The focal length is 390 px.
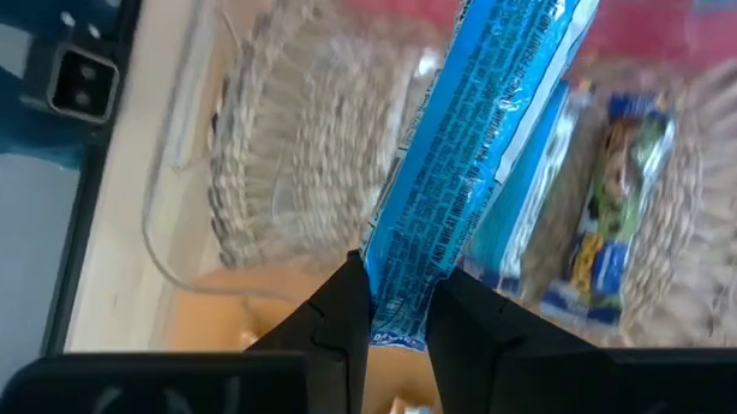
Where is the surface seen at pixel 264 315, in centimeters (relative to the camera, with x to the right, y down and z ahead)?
(-7.2, 7.5, 27.1)

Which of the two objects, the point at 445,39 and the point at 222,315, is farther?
the point at 222,315

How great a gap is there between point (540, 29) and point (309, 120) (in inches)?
7.98

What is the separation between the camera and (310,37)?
0.265m

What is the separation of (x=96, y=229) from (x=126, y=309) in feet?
0.214

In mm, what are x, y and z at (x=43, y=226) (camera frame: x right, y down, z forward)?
(-256, 15, 302)

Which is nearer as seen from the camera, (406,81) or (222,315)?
(406,81)

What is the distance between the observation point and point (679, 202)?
23.1 cm

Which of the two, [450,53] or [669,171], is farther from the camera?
[669,171]

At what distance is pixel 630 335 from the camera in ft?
0.775

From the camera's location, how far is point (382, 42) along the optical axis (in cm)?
25.6

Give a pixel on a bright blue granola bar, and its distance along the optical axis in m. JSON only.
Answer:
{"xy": [487, 136], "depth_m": 0.083}

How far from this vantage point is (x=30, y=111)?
0.251m

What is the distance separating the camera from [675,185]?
231 millimetres

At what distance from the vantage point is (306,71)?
0.266 meters

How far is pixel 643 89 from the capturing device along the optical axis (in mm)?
232

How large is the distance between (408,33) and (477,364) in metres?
0.232

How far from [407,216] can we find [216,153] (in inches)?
8.90
